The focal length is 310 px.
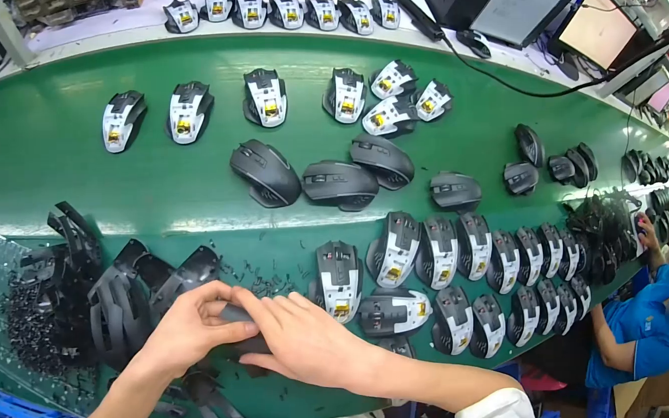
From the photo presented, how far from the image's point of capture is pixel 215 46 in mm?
522

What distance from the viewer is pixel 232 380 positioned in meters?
0.366

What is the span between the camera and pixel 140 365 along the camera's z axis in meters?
0.226

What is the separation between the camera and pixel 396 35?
611mm

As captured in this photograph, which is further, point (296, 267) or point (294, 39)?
point (294, 39)

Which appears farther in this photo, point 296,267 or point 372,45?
point 372,45

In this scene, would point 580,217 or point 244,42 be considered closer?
point 244,42

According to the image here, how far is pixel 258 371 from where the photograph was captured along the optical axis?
0.373 meters

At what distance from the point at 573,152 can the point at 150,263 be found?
1.001 m

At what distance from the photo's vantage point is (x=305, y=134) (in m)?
0.503

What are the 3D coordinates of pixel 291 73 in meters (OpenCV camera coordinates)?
(-0.080, -0.253, 0.534)

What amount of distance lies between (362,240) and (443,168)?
0.730 ft

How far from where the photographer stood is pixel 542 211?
22.99 inches

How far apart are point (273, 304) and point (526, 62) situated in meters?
0.978

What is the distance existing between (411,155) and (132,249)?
48.8 centimetres

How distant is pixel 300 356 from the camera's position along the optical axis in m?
0.270

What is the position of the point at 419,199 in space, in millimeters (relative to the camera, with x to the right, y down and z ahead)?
(145, -15, 513)

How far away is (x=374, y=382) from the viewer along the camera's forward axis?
275mm

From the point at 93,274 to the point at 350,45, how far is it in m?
0.644

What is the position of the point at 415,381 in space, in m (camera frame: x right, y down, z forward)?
(0.089, 0.185, 0.286)

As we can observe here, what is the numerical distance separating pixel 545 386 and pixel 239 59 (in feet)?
4.884

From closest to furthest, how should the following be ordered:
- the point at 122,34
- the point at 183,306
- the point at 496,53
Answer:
the point at 183,306
the point at 122,34
the point at 496,53

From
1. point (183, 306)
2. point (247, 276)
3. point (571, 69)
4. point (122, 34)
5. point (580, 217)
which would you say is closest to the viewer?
point (183, 306)
